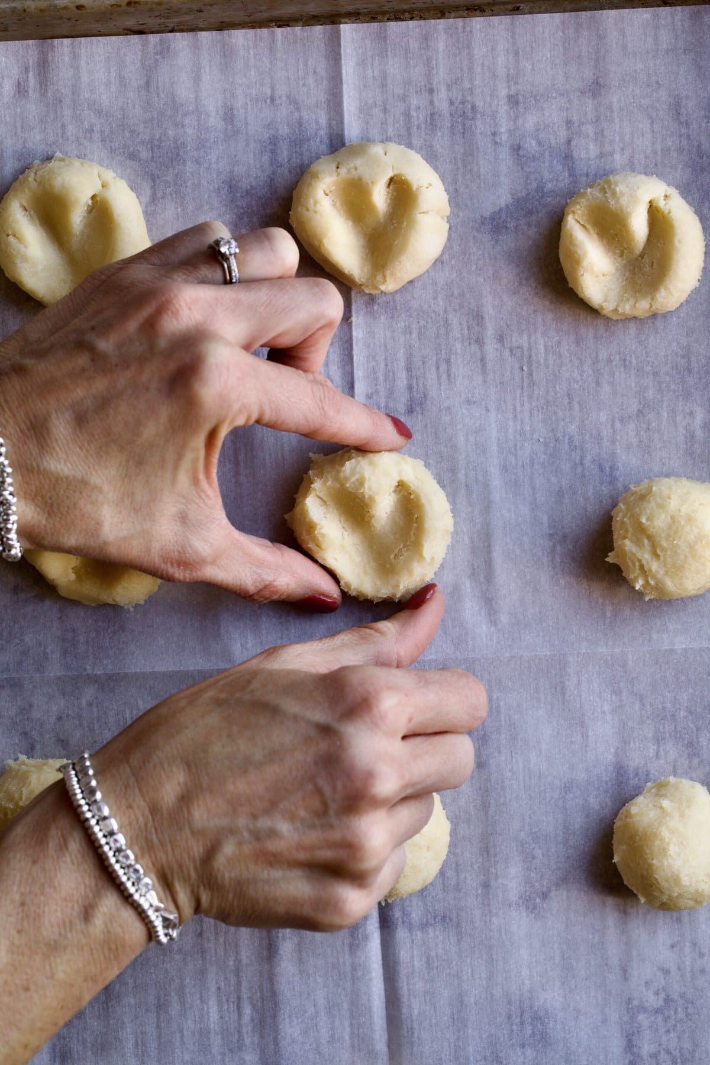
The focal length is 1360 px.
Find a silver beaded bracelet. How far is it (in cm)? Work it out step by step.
Location: (116, 849)
Edge pixels: (67, 761), (167, 941)
Apparent span = √((167 − 67)² + (941 − 761)²) = 206 px
True span ≈ 5.5 cm
Depth = focal length × true span ÷ apparent span = 1360 × 5.5 ÷ 206 = 36.3 cm
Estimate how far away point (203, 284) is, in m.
0.385
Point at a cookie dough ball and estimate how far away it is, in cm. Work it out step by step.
Location: (374, 521)
Edge pixels: (306, 474), (438, 565)
Apparent span = √((438 − 306)² + (565 − 474)²) = 160 px
True span ≈ 5.5 cm
Depth = focal length × true span ÷ apparent span = 1360 × 5.5 ÷ 160 = 46.8 cm
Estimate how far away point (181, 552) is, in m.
0.402
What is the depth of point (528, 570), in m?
0.472
